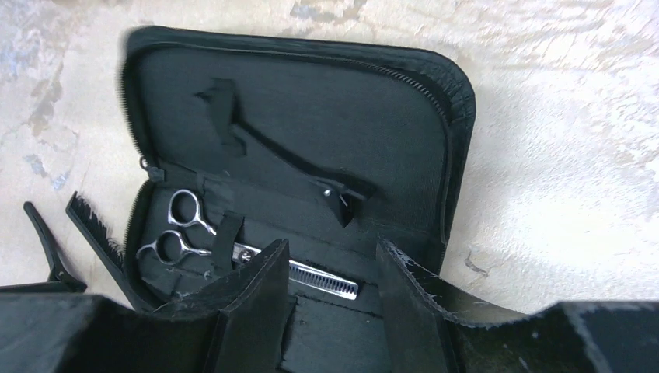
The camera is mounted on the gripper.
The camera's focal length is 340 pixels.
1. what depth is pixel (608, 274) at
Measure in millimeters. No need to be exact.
approx. 148 mm
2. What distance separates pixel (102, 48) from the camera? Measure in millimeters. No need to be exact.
approx. 285 mm
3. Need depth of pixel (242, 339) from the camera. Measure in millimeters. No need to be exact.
approx. 71 mm
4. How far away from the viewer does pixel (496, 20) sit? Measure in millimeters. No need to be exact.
approx. 170 mm
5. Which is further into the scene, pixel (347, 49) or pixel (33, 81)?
pixel (33, 81)
